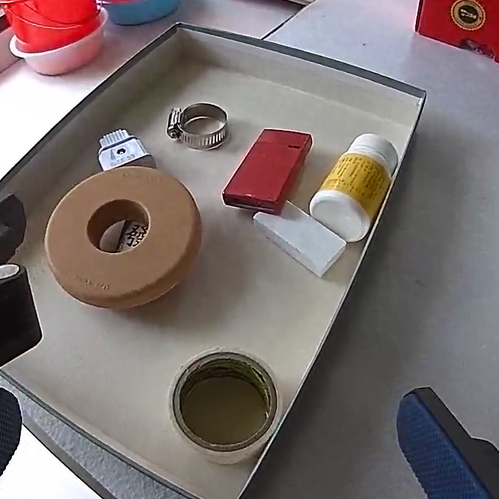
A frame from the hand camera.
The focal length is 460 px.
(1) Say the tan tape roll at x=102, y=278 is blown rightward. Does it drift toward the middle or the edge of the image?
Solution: the middle
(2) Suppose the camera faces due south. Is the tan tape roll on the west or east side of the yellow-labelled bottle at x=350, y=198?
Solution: east
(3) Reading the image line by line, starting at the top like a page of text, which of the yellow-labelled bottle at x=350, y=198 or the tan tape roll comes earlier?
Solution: the yellow-labelled bottle
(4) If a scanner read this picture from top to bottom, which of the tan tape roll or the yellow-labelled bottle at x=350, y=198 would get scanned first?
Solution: the yellow-labelled bottle
